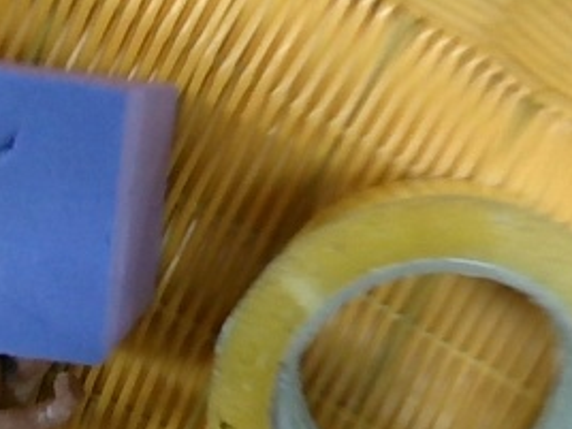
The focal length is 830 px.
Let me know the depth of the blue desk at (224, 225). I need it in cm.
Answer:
Not in the image.
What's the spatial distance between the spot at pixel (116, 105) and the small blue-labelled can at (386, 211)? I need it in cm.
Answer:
Small blue-labelled can not visible.
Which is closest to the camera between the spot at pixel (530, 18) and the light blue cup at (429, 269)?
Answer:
Not in frame.
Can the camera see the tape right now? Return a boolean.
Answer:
True
